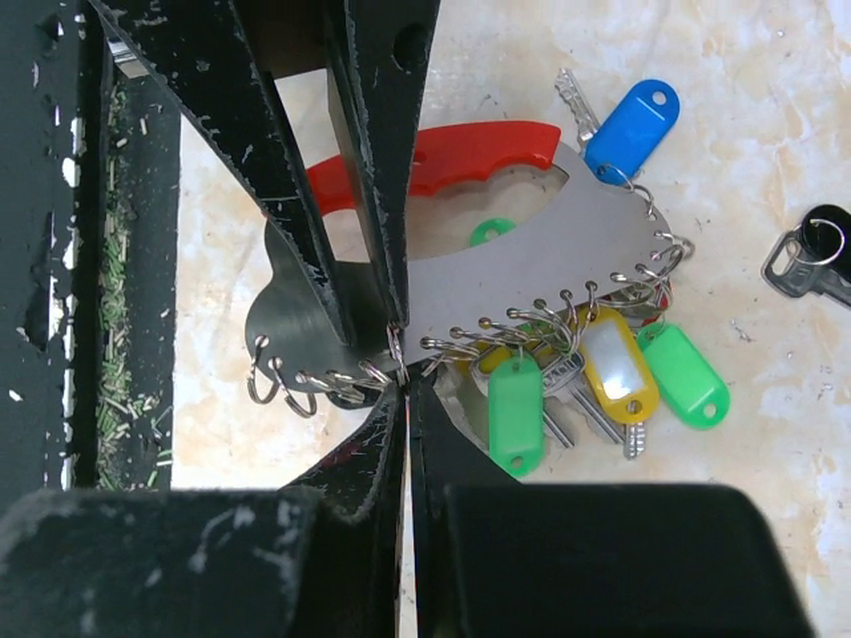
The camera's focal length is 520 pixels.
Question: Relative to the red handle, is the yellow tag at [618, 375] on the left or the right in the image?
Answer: right

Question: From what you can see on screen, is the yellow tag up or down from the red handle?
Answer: down

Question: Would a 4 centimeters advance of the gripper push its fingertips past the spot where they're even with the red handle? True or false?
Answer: False

